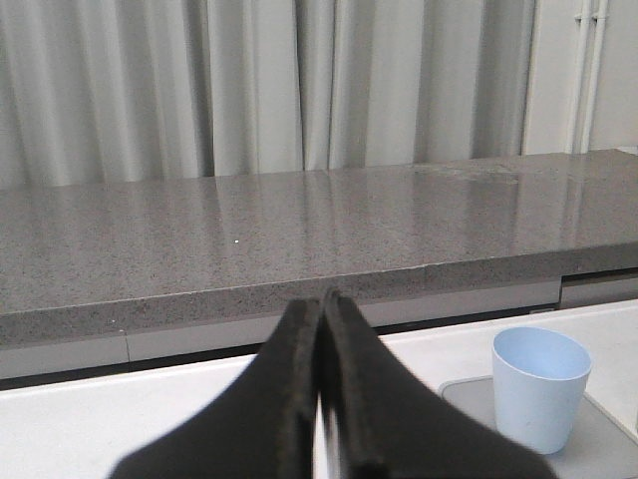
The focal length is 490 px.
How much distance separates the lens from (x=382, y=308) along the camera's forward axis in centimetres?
64.4

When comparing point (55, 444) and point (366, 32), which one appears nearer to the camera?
point (55, 444)

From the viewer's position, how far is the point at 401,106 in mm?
1217

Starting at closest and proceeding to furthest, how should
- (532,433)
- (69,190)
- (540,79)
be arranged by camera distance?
(532,433) → (69,190) → (540,79)

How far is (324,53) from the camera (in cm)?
111.5

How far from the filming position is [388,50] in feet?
3.87

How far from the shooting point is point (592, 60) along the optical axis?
4.113ft

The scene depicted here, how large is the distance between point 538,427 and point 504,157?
39.36 inches

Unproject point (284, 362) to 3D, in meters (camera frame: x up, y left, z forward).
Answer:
(-0.026, 0.006, 0.087)

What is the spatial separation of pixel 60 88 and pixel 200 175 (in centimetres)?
33.6

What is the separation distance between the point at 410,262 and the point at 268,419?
579 millimetres

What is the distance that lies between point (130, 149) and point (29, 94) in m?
0.22

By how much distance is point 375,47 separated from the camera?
1183mm

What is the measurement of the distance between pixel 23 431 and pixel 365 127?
96.2cm

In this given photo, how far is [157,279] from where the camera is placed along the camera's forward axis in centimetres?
60.4

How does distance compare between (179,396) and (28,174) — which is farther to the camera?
(28,174)

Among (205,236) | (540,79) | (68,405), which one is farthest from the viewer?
(540,79)

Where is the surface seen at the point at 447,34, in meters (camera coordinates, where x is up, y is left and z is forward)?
(0.448, -0.312, 1.207)

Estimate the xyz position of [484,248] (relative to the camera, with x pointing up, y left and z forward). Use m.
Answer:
(-0.044, -0.228, 0.677)

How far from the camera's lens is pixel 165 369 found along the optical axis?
58.8cm

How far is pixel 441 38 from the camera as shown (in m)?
1.21

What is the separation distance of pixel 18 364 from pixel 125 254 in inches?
7.24

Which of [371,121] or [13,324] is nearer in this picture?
[13,324]
